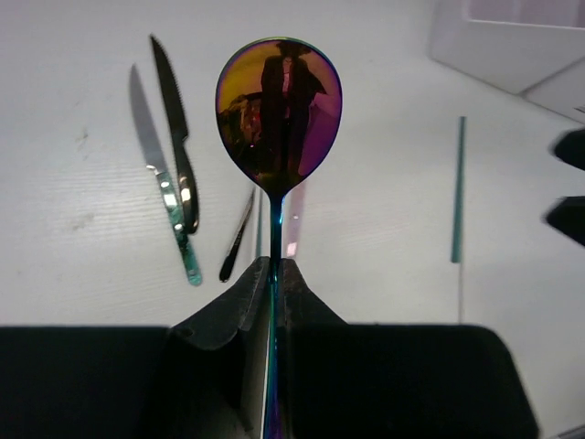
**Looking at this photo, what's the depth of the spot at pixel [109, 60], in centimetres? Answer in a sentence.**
The spot at pixel [109, 60] lies at roughly 36.2 cm from the camera.

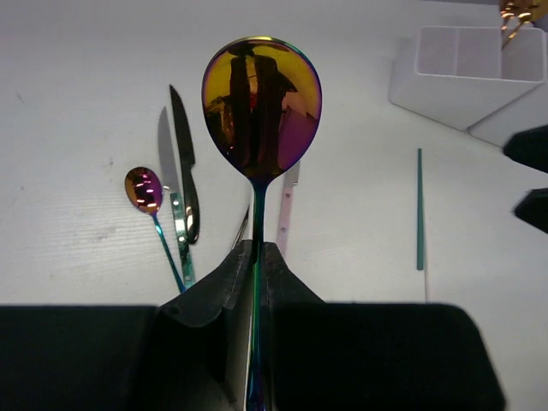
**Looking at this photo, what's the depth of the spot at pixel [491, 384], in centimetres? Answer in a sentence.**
The spot at pixel [491, 384] lies at roughly 2.9 cm from the camera.

